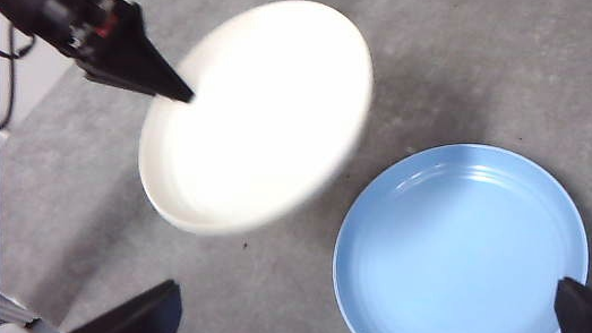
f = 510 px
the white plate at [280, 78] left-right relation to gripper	Left.
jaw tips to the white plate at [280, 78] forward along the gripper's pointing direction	31 centimeters.
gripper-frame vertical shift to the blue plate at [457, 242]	13 centimeters down.
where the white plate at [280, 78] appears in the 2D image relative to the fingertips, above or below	Above.
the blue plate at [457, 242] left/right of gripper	Right.
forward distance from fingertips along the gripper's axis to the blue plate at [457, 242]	27 centimeters.
